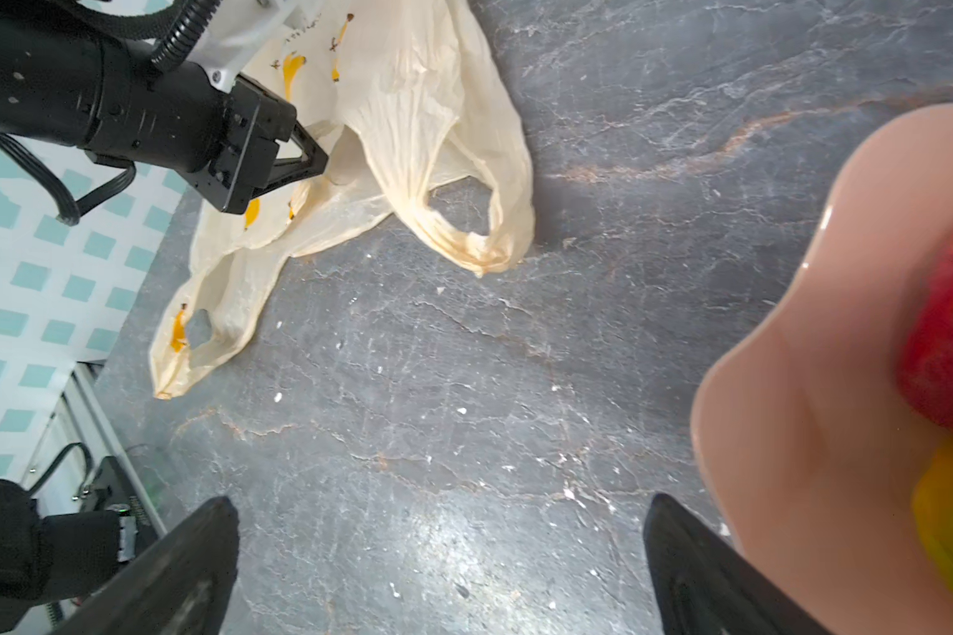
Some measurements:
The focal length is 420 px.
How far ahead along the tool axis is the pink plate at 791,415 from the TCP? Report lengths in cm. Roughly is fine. 5 cm
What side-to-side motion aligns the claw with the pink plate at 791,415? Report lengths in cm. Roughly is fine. Right 12 cm
